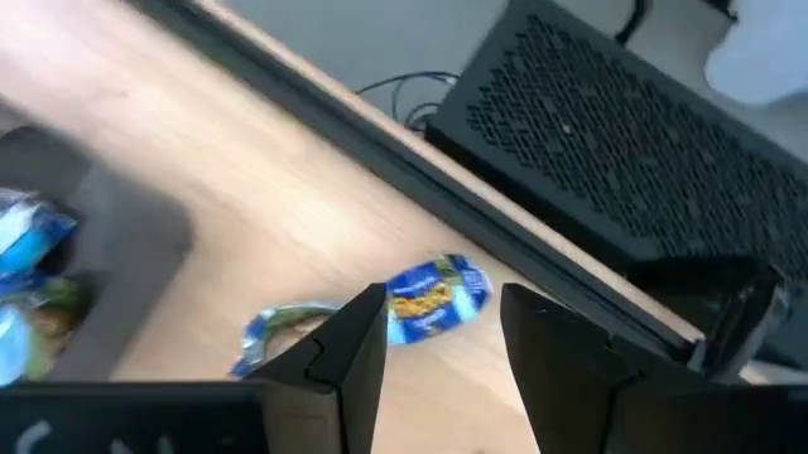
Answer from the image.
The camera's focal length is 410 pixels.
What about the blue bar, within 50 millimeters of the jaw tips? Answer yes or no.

No.

